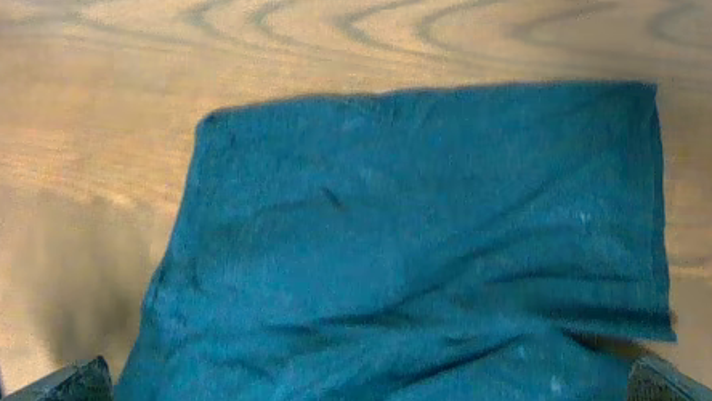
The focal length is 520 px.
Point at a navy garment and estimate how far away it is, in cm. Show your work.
Position in the image: (419, 228)
Edge pixels: (150, 289), (668, 291)
Span in pixels = √((668 − 150)² + (291 − 289)²) = 518 px
Real span ≈ 51.6 cm
Distance = focal length × real span / span in pixels = 520 × 51.6 / 518 = 51.8 cm
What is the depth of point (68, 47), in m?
0.680
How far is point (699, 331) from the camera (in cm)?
45.7
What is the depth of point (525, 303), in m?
0.478
